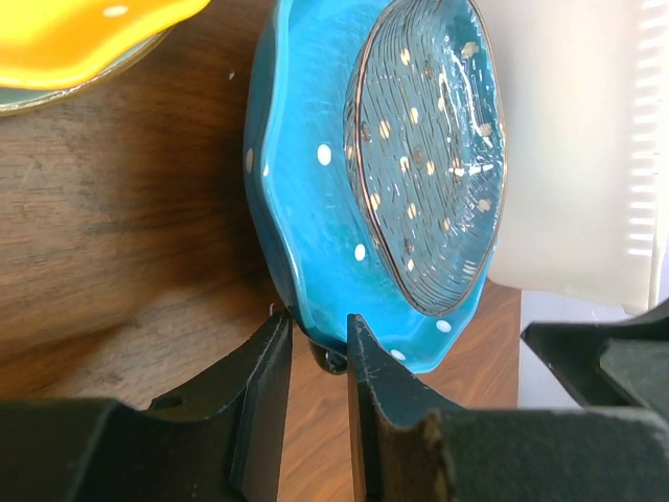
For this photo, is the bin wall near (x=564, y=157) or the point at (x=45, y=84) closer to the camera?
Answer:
point at (x=45, y=84)
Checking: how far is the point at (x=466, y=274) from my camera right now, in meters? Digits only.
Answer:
0.234
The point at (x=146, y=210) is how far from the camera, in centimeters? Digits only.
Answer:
15.3
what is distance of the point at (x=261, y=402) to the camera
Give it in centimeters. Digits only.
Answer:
8.7
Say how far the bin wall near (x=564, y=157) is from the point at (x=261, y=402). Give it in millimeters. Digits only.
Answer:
307
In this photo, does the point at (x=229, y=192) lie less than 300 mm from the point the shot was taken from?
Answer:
Yes
